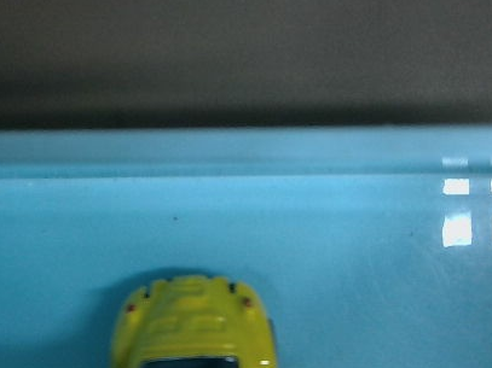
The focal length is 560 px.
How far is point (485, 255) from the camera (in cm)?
17.2
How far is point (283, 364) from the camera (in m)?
0.175
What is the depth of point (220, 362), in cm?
14.1
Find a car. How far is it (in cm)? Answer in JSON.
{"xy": [191, 346], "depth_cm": 14.4}
